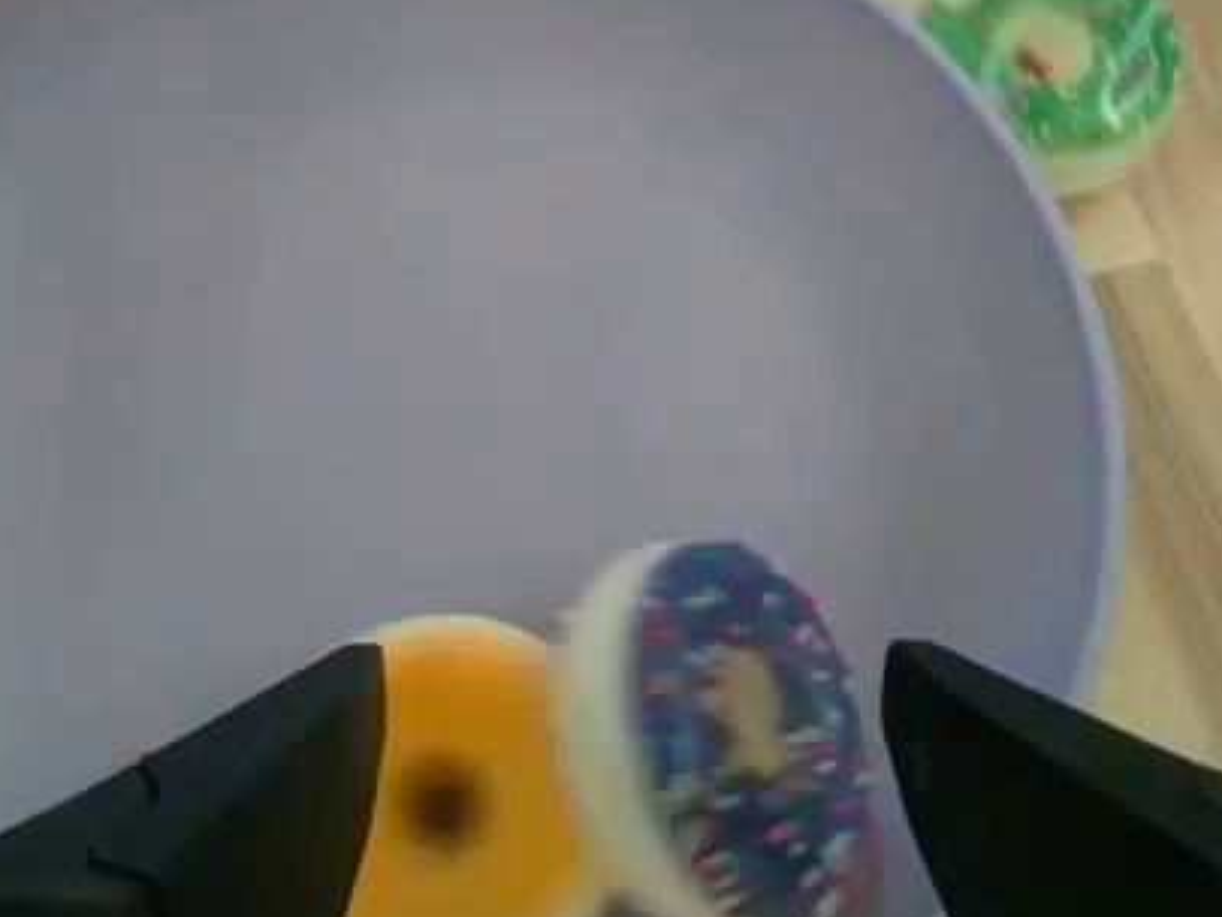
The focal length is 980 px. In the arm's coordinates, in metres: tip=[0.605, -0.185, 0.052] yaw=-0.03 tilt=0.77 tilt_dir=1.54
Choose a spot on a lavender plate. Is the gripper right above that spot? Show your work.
Lavender plate: pixel (188, 333)
Spot straight below the gripper: (643, 695)
Gap right in the picture ≈ -0.070 m
Gap up in the picture ≈ 0.067 m
Picture right, in the arm's axes = (cos(yaw), sin(yaw)) = (cos(-0.03), sin(-0.03)) = (1.000, -0.030)
Picture up, in the arm's axes = (-sin(yaw), cos(yaw)) = (0.030, 1.000)
Move = gap right × picture right + gap up × picture up = -0.070 × (1.000, -0.030) + 0.067 × (0.030, 1.000) = (-0.068, 0.069) m
Goal = tip + move = (0.605, -0.185) + (-0.068, 0.069) = (0.537, -0.116) m
Length of the move = √((-0.068)² + 0.069²) = 0.097 m
Lined up (within 0.02 m)? 0.097 ≥ 0.02, so no
